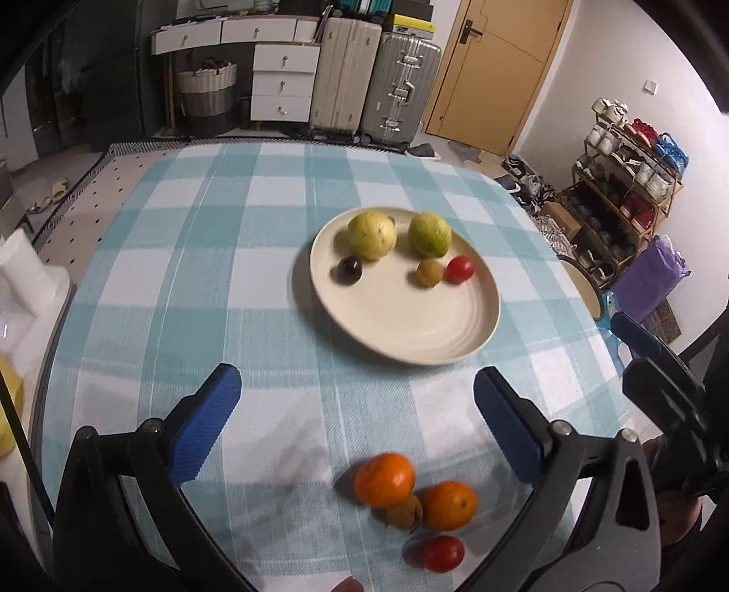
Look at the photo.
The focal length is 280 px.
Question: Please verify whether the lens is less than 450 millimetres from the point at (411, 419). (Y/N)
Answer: Y

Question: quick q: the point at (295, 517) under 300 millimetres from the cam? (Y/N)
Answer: Y

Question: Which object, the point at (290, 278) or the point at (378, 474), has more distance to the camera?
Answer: the point at (290, 278)

